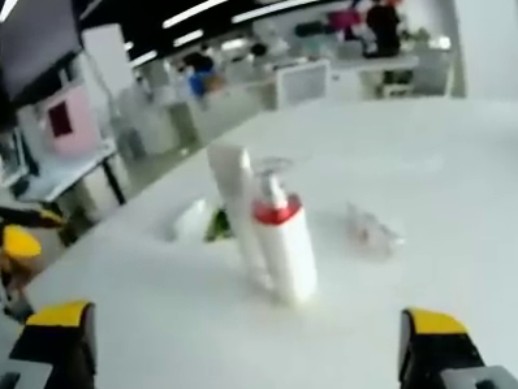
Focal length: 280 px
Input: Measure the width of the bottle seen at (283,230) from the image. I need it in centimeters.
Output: Close to 5.0 cm.
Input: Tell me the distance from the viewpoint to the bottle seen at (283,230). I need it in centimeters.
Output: It's 24.4 cm away.
